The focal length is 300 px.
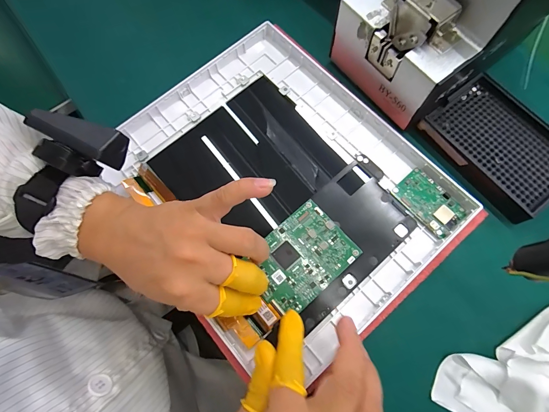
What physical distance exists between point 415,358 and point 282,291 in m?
0.129

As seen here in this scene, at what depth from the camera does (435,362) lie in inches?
10.27

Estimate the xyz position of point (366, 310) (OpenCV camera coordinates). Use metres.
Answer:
(0.082, 0.094, 0.268)

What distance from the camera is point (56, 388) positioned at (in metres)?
0.231

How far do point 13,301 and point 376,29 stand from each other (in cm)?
44.0

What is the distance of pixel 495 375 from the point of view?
249 millimetres

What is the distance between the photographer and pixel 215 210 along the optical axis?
0.220m

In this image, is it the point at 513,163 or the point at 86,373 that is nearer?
the point at 86,373

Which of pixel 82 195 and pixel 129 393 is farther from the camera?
pixel 129 393

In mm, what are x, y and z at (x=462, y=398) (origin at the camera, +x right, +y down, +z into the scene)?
(158, 162, 252)

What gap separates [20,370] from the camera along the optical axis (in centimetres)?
21.8

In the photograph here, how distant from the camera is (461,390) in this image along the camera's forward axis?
25.3 cm

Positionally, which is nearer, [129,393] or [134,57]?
[129,393]

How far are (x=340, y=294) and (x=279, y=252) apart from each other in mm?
67

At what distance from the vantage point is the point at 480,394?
9.94 inches

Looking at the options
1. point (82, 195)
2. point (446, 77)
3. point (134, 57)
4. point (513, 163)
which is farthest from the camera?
point (134, 57)

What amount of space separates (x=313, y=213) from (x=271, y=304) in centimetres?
9.2

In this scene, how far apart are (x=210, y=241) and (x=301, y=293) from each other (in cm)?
10.4

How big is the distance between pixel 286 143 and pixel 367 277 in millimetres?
1042

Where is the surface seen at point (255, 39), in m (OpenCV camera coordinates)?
(-0.023, -0.196, 0.352)

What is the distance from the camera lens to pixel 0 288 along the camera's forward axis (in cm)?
27.7

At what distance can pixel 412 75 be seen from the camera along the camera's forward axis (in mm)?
268

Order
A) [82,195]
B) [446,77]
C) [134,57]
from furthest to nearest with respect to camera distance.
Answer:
[134,57]
[446,77]
[82,195]
